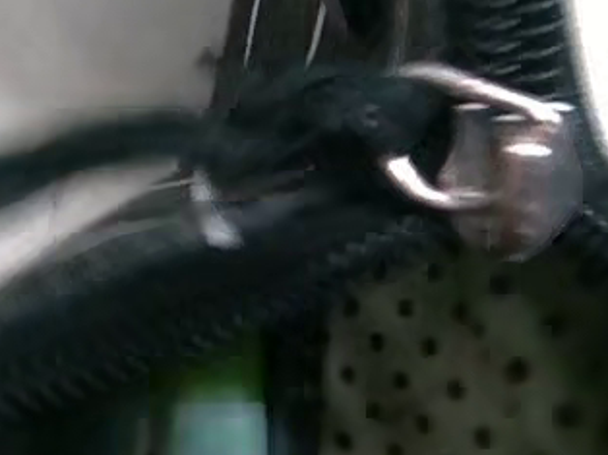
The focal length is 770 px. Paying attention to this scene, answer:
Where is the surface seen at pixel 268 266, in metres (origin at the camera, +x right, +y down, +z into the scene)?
(-0.003, 0.003, 0.060)

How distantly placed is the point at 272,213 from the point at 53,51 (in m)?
0.10

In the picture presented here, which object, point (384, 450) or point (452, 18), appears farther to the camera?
point (384, 450)

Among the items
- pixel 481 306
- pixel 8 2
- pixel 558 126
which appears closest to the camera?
pixel 558 126

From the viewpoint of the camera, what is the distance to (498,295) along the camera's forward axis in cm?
8.9

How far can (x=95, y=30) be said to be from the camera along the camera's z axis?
14.7 cm

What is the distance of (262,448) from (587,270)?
0.04 metres

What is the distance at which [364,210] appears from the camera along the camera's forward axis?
0.06 meters

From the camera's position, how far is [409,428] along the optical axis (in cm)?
9.5

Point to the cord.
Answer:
(101, 151)

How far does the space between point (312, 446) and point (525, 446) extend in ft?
0.08

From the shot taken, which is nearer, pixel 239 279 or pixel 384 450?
pixel 239 279

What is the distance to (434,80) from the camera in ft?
0.20

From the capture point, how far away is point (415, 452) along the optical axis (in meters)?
0.10

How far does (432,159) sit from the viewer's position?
60 millimetres

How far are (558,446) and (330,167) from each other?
0.160ft

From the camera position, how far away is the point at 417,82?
6.0 cm

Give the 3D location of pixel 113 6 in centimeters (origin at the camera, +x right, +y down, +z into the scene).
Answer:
(-3.8, -4.4, 15.0)
